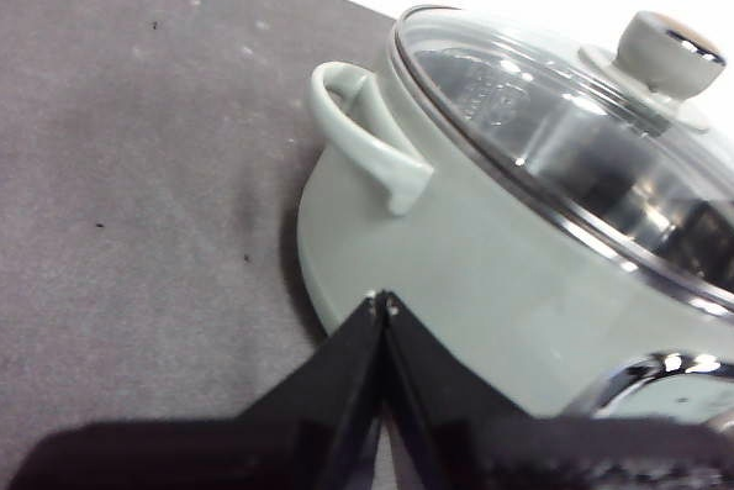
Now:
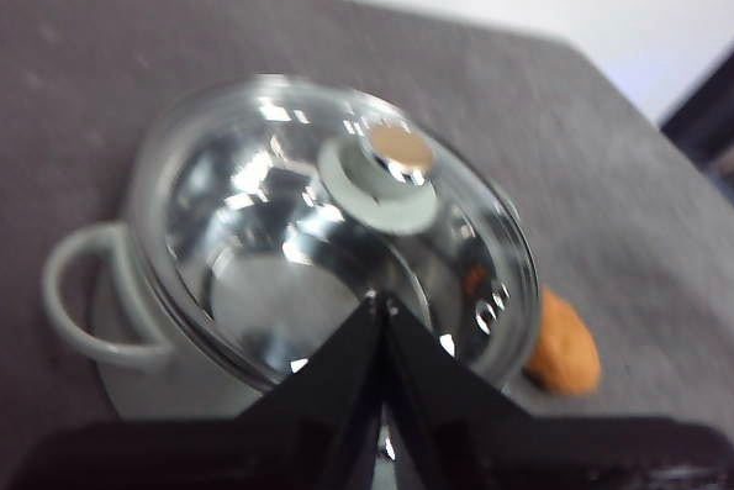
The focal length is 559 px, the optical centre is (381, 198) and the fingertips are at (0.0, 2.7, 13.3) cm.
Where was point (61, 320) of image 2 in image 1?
[331, 110]
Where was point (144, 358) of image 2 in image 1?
[404, 172]
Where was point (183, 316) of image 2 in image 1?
[452, 123]
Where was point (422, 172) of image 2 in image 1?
[715, 54]
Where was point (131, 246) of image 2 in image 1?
[391, 76]
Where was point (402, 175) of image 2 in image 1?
[694, 52]
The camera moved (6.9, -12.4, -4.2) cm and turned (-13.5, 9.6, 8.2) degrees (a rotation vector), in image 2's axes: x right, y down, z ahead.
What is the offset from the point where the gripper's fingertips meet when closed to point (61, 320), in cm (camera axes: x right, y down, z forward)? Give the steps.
Same point in image 1: (331, 110)
Lens distortion: small
Corrected for the turn = (331, 110) rotated by (13.5, -9.6, -8.2) degrees = (204, -22)
Shift in y = -22 − 320 = -342 px
Pixels from centre = -22 − 198 = -220 px
Depth = (focal length × move down − pixels from centre × move ahead) ÷ shift = (559 × (-12.4) − (-220) × (-4.2)) ÷ (-342) = (-6931.6 − 924) ÷ (-342) = -7855.6 ÷ (-342) = 23.0 cm
Right of the camera = (x − centre x) × depth ÷ focal length = (61 − 381) × 23.0 ÷ 559 = -13.2 cm
Down from the camera = (y − centre y) × depth ÷ focal length = (320 − 198) × 23.0 ÷ 559 = 5.0 cm
From the fingertips = (right, down, depth) − fingertips = (-13.2, 5.0, 23.0) − (0.0, 2.7, 13.3) = (-13.2, 2.3, 9.7) cm
If I closed now, would that point be between the fingertips? no
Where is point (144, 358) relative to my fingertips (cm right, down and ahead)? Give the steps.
Same point in image 1: (404, 172)
Lens distortion: small
Corrected for the turn = (404, 172) rotated by (13.5, -9.6, -8.2) degrees = (295, 39)
Shift in y = 39 − 358 = -319 px
Pixels from centre = 39 − 198 = -159 px
Depth = (focal length × move down − pixels from centre × move ahead) ÷ shift = (559 × (-12.4) − (-159) × (-4.2)) ÷ (-319) = (-6931.6 − 667.8) ÷ (-319) = -7599.4 ÷ (-319) = 23.8 cm
Right of the camera = (x − centre x) × depth ÷ focal length = (144 − 381) × 23.8 ÷ 559 = -10.1 cm
Down from the camera = (y − centre y) × depth ÷ focal length = (358 − 198) × 23.8 ÷ 559 = 6.8 cm
From the fingertips = (right, down, depth) − fingertips = (-10.1, 6.8, 23.8) − (0.0, 2.7, 13.3) = (-10.1, 4.1, 10.5) cm
If I closed now, would that point be between the fingertips? no
